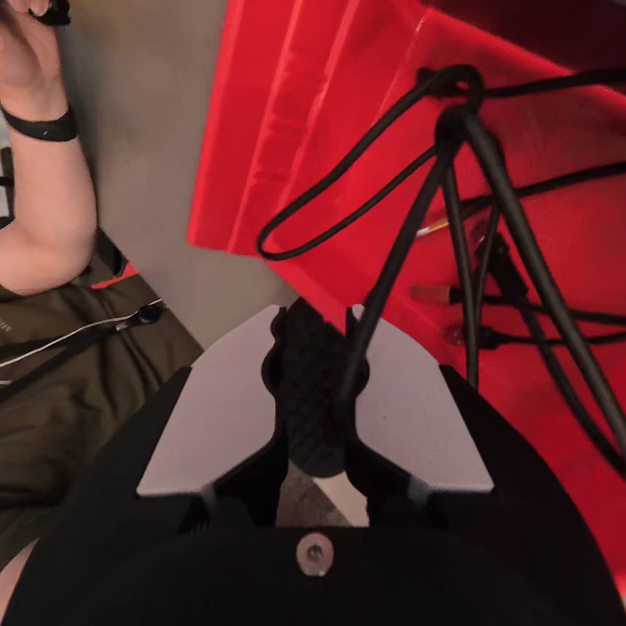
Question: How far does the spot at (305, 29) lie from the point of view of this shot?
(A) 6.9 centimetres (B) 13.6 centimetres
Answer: (B) 13.6 centimetres

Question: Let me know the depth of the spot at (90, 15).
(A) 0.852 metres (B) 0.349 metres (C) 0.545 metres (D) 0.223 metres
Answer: (B) 0.349 metres

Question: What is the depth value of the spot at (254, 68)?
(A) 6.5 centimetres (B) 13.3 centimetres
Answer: (B) 13.3 centimetres

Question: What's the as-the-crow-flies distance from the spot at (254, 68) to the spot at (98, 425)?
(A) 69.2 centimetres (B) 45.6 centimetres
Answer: (B) 45.6 centimetres

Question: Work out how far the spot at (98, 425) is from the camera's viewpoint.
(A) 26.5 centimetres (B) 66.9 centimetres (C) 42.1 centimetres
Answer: (C) 42.1 centimetres

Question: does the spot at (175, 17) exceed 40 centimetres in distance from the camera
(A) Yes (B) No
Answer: (B) No

